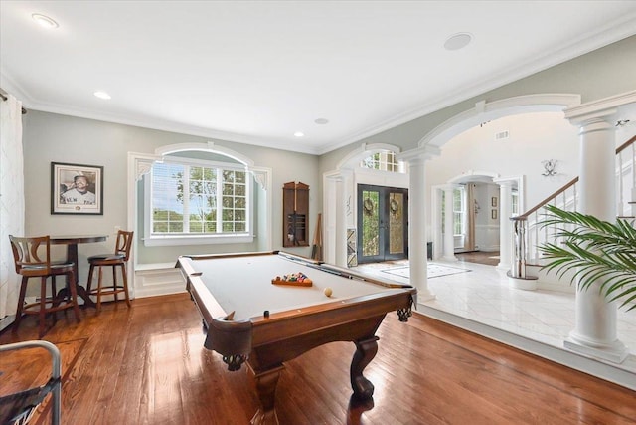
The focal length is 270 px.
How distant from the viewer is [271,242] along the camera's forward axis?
522 cm

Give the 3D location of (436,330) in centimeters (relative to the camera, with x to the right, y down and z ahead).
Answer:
(130, 130, 297)

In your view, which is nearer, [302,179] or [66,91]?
[66,91]

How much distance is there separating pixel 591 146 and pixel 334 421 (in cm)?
289

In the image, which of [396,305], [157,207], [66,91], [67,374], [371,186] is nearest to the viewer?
[396,305]

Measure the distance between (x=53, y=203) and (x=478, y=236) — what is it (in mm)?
11050

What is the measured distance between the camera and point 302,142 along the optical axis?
5.34m

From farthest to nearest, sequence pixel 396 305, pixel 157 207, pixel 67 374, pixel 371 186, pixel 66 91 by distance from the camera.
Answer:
pixel 371 186
pixel 157 207
pixel 66 91
pixel 67 374
pixel 396 305

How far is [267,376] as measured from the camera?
142 cm

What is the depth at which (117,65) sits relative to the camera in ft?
8.72

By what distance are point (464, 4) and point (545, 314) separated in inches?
135

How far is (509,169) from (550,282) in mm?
2733

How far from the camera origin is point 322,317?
1388 mm

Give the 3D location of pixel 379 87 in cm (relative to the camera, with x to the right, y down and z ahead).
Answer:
(70, -144, 312)

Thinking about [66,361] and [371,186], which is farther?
[371,186]

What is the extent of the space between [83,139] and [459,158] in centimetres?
786

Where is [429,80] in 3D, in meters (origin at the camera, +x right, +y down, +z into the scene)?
(1.21, -1.43, 2.94)

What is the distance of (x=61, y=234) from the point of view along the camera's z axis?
3.67 m

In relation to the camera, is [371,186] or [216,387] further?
[371,186]

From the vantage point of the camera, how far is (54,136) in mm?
3637

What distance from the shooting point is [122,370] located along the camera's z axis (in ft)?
7.11

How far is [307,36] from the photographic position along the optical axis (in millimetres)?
2262

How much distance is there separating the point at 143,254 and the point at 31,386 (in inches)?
120
